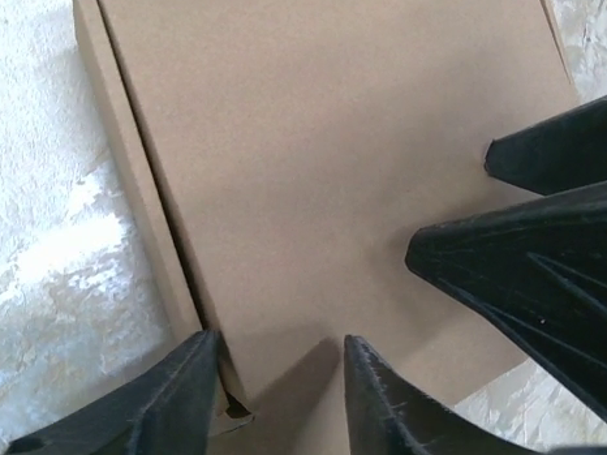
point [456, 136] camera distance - 7.7 inches
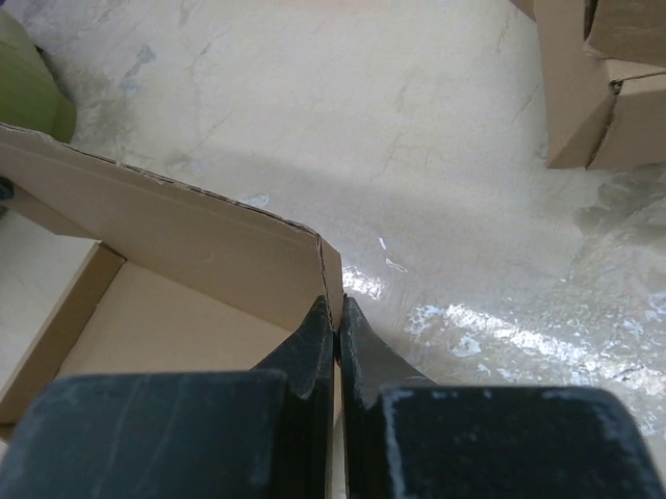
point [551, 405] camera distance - 1.3 inches
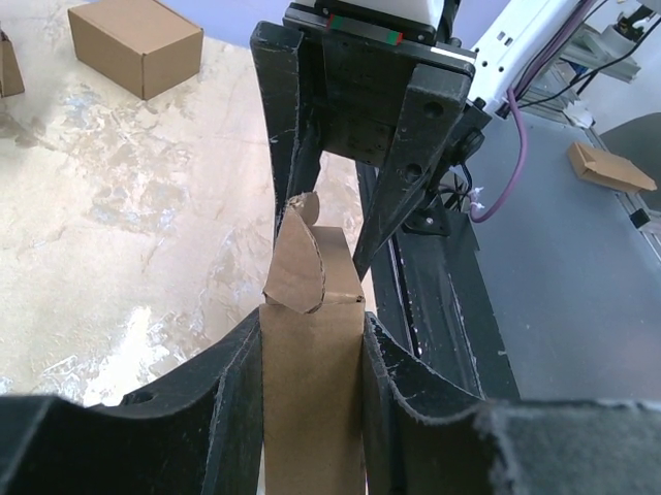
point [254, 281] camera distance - 15.9 inches
